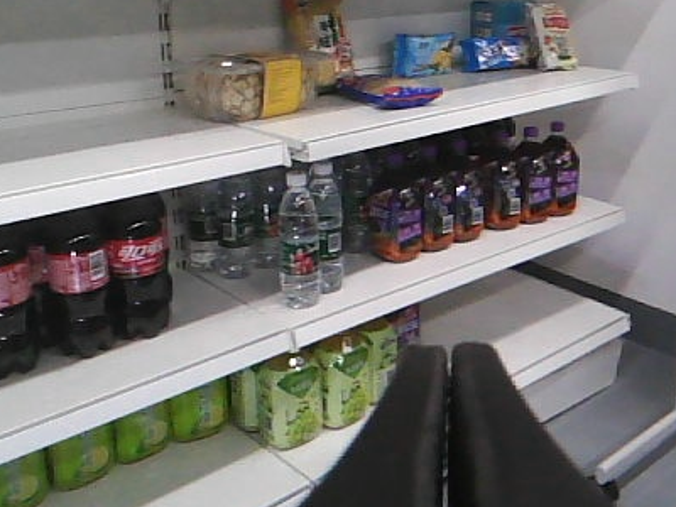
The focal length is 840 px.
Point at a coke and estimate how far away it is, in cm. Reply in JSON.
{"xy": [141, 286], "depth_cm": 121.0}
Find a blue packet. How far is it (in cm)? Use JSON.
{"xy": [423, 54], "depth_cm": 166.7}
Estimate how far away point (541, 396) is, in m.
1.75
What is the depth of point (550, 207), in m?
1.75
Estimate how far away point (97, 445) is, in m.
1.30
